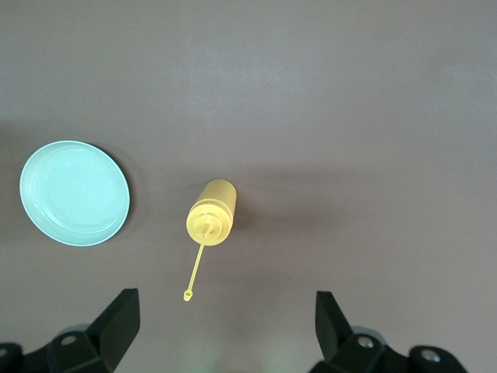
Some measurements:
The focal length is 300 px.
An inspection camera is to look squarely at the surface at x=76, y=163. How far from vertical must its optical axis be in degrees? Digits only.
4
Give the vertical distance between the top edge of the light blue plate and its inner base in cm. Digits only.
1.8
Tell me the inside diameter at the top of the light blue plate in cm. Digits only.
18.6
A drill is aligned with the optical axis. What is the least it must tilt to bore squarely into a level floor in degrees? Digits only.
13
